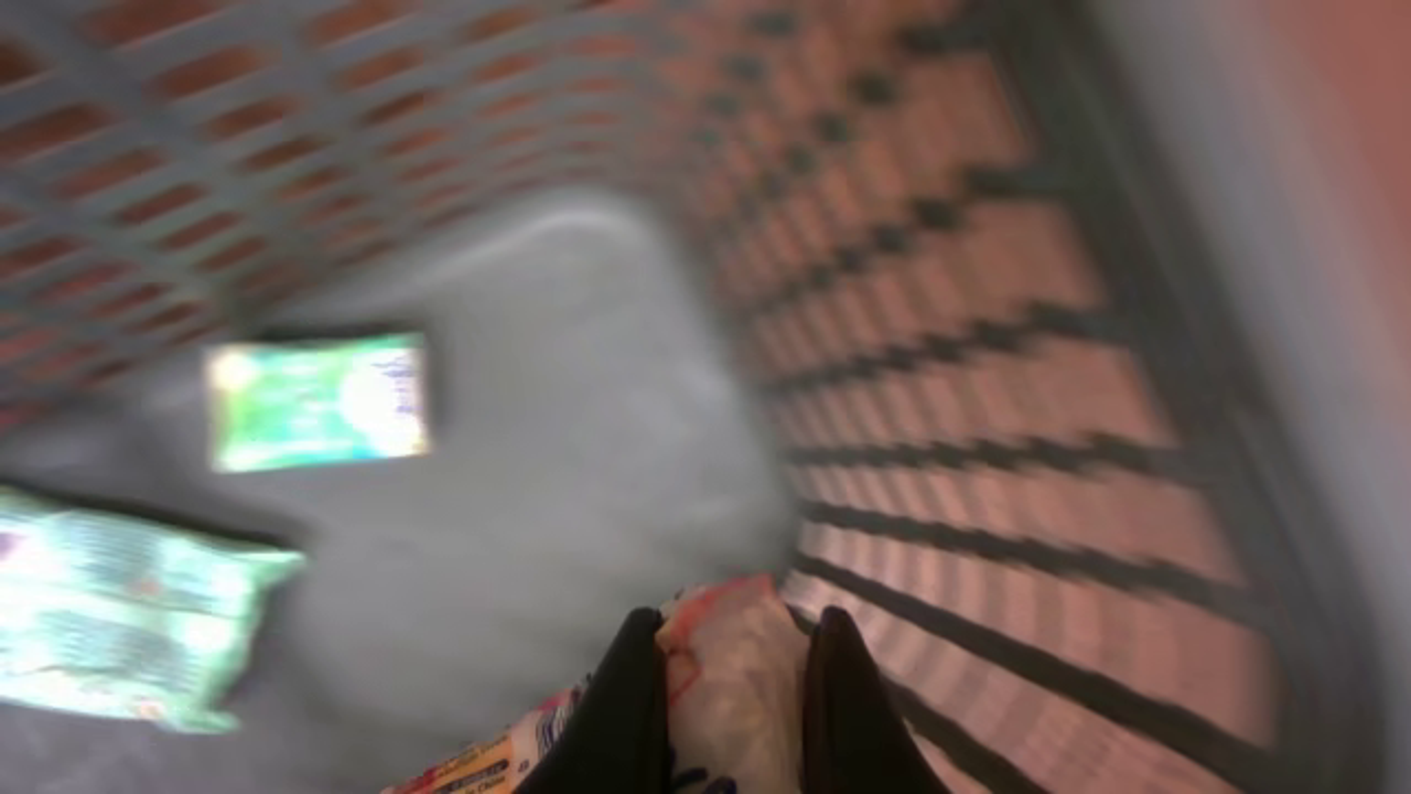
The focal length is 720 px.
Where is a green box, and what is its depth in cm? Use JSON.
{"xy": [322, 402], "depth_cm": 29.0}
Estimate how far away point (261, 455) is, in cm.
28.7
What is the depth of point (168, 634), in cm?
27.5
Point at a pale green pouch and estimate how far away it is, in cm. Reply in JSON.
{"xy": [109, 607], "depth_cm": 27.3}
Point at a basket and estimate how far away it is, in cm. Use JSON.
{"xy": [991, 331], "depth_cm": 17.8}
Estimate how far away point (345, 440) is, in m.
0.292
